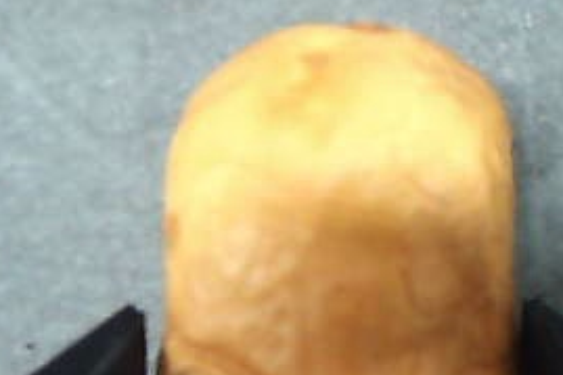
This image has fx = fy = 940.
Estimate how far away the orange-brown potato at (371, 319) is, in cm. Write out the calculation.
True size ≈ 4.3 cm
Edge pixels: (164, 319), (515, 319)
Size in the image = 515 - 164 = 351 px
Depth = focal length · true size / size in the image = 940 · 4.3 / 351 = 11.5 cm
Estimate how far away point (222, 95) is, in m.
0.121
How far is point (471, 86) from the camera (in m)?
0.123
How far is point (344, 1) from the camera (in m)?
0.159
